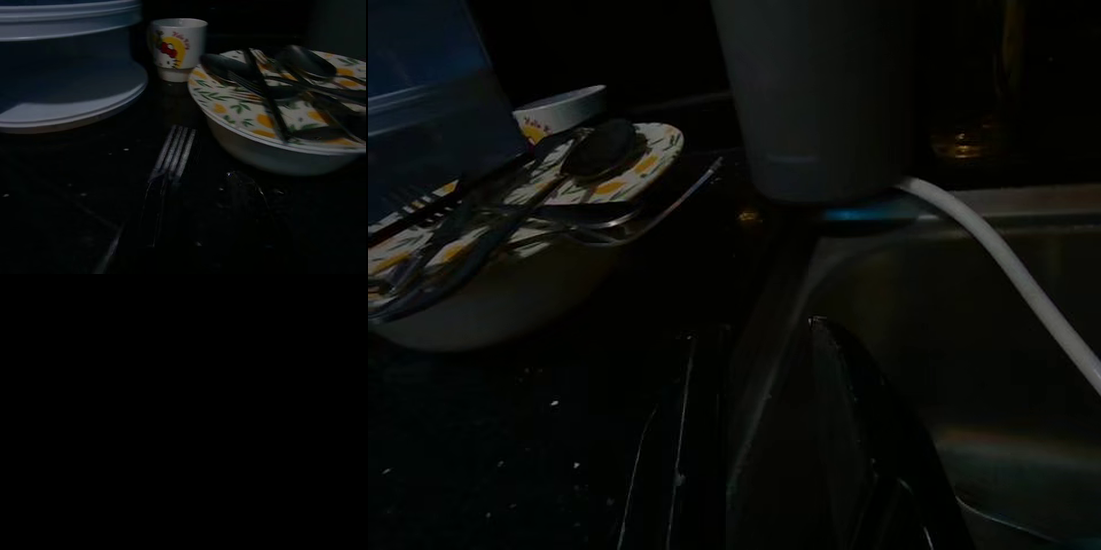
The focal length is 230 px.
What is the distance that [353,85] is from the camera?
8.68 inches

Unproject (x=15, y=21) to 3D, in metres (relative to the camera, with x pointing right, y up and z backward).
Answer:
(-0.133, 0.090, -0.183)

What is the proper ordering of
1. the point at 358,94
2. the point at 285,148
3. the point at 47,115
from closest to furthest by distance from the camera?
the point at 285,148, the point at 358,94, the point at 47,115

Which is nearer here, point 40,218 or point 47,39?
point 40,218

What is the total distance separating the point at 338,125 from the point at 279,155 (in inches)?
2.06

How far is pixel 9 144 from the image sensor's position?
220 mm

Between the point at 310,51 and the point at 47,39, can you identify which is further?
the point at 310,51

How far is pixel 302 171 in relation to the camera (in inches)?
6.72

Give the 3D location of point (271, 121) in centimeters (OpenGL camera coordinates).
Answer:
(6.6, 1.0, -17.6)

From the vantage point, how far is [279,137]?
6.01 inches

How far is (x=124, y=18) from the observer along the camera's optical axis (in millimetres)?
244

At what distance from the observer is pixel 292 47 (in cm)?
26.2

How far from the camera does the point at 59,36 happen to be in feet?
0.656

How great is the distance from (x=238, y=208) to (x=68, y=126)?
0.214 metres

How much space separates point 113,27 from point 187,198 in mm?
186

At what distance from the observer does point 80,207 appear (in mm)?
163

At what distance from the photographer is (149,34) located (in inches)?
13.24

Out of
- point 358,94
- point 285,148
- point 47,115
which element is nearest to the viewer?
point 285,148

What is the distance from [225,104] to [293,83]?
0.065 metres

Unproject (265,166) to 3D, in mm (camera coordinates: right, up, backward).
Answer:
(61, -23, -175)

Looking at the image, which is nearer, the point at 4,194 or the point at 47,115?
the point at 4,194

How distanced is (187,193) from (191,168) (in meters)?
0.029

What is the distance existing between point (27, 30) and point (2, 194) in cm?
13.2
